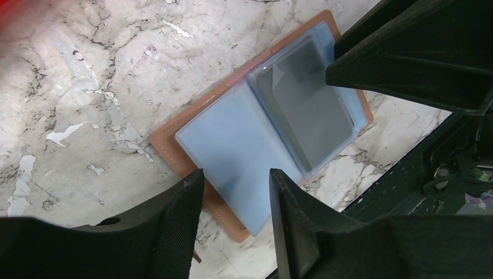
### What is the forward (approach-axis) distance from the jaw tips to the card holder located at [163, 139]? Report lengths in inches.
0.7 inches

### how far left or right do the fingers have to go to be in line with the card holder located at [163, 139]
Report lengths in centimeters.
left by 4.4 centimeters

